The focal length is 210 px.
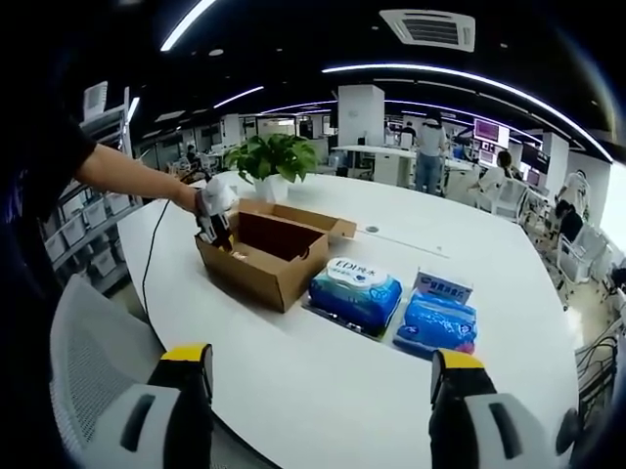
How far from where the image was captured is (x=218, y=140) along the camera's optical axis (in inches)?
206.38

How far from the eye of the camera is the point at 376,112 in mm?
4482

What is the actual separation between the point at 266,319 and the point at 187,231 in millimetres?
565

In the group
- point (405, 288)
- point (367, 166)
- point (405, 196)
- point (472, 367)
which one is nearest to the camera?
point (472, 367)

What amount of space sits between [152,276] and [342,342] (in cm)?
54.0

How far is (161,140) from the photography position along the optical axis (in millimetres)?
4052

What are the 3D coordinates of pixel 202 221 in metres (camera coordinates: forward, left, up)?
(0.386, 0.255, 0.069)

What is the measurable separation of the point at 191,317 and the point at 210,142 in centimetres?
683.6

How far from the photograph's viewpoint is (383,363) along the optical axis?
10.47 inches

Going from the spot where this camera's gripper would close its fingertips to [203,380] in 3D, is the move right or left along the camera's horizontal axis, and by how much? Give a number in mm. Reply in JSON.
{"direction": "left", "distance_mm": 64}

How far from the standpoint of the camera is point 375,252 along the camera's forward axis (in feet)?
1.69

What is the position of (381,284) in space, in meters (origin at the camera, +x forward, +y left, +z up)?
(0.322, -0.097, -0.051)

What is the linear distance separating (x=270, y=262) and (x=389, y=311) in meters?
0.30

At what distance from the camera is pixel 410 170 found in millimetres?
3289

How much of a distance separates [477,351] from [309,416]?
0.29m

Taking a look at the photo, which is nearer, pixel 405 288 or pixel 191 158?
pixel 405 288

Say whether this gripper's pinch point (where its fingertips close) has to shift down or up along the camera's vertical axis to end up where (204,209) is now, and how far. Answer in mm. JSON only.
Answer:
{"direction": "up", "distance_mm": 145}

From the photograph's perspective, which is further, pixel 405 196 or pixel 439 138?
pixel 439 138

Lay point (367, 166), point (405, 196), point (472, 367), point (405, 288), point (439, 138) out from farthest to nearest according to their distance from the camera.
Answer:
point (367, 166) → point (439, 138) → point (405, 196) → point (405, 288) → point (472, 367)

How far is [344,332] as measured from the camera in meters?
0.32

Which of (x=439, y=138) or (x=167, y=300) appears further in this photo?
(x=439, y=138)

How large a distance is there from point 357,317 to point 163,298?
1.414ft

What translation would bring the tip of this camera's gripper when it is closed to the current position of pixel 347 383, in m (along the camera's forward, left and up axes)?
(0.116, -0.024, -0.125)

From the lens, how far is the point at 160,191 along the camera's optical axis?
303 millimetres

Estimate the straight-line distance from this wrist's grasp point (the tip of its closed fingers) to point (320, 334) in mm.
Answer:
205

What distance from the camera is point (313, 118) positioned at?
5.28 meters

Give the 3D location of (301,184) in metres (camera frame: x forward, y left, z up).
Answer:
(1.104, 0.114, 0.386)
